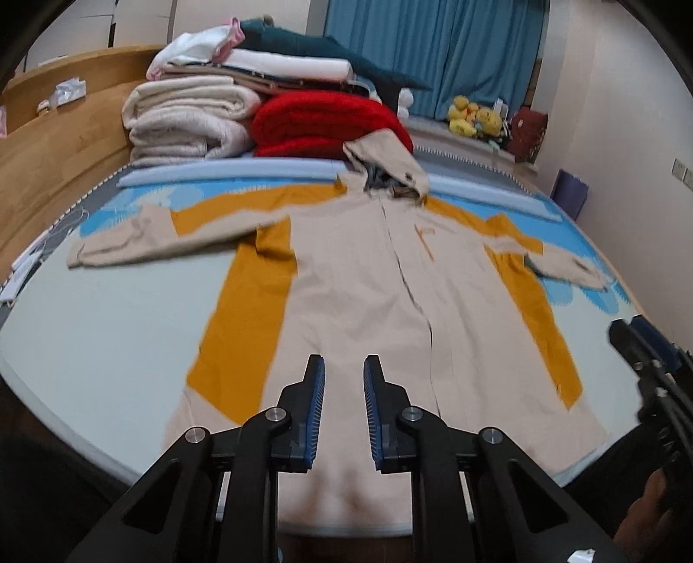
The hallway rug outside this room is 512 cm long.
Depth to the hood at <390, 165>, please. Roughly is fine. Answer: ~72 cm.
how far is it the spot at <344, 385> to the red blanket at <329, 126>
Roughly is fine. Answer: ~80 cm.
For the red blanket at <329, 126> and the spot at <537, 281>, how much farther from the camera is the first? Roughly is fine. Answer: ~28 cm.
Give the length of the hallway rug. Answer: The hallway rug is 512 cm long.
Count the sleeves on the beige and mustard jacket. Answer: The jacket has two sleeves.
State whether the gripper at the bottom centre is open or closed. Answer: It is open.
what is distance of the spot at <401, 486> to the camera
Roughly is fine. Answer: ~21 cm.
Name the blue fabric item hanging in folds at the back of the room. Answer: It is a curtain.
